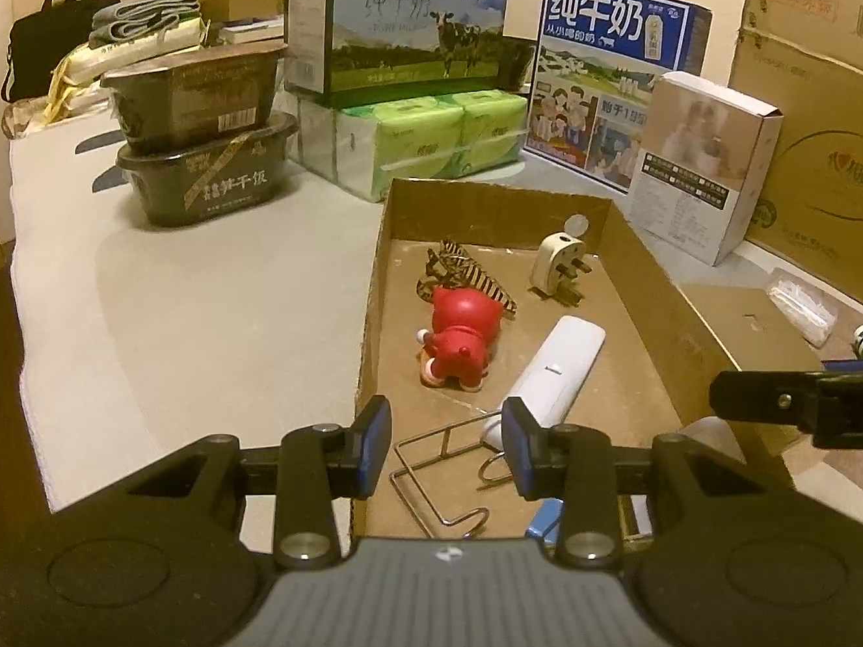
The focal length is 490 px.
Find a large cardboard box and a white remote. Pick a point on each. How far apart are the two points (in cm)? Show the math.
Large cardboard box: pixel (849, 177), depth ~ 42.9 cm
White remote: pixel (549, 382), depth ~ 29.8 cm
Offset in the image plane ~ 46.4 cm
Depth offset = 42.9 - 29.8 = 13.1 cm
Distance = sqrt(offset in the image plane**2 + depth offset**2) = sqrt(46.4**2 + 13.1**2) = 48.2 cm
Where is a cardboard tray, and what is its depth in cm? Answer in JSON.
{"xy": [657, 362], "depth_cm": 33.8}
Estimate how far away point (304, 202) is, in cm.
51.1
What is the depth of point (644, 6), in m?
0.499
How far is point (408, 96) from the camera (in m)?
0.553
